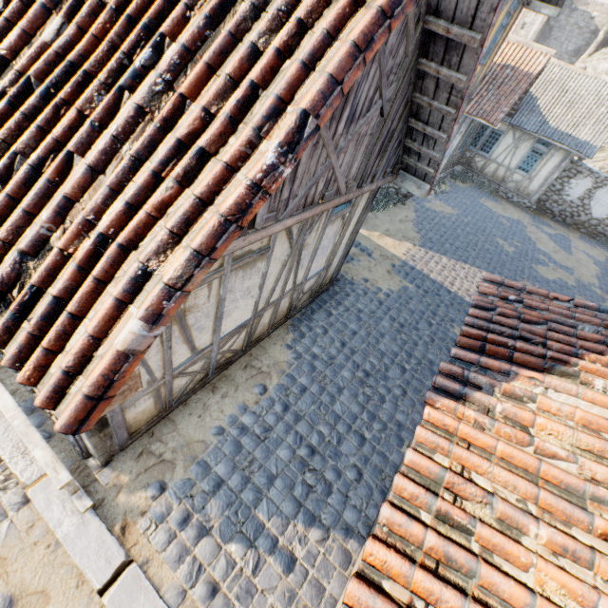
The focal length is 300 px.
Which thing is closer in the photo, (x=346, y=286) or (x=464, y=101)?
(x=464, y=101)

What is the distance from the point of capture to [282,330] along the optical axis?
6305mm

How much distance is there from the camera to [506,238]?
1389 centimetres

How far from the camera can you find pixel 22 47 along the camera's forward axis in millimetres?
2113

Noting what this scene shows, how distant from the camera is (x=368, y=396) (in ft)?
19.0

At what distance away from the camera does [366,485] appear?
15.2 ft

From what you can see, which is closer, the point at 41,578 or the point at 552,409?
the point at 552,409

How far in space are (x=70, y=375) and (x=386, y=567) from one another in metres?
1.78

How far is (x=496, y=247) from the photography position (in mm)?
12812

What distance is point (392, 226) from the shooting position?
37.1 ft

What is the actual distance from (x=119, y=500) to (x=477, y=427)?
13.5 feet

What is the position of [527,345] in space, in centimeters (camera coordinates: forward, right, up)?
(264, 194, -36)

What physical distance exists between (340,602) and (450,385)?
3204mm

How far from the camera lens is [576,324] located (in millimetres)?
2947

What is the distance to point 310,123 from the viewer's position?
1541mm

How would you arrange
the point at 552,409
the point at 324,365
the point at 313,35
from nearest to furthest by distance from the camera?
the point at 313,35
the point at 552,409
the point at 324,365

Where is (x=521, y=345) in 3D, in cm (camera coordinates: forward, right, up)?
(265, 189, -36)

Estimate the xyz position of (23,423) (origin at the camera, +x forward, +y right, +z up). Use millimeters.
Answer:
(2963, -2736, -1162)

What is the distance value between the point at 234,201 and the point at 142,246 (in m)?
0.58

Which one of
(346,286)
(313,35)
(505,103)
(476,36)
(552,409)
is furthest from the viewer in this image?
(505,103)

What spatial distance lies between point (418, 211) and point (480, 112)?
19.7ft

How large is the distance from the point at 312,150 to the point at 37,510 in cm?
493
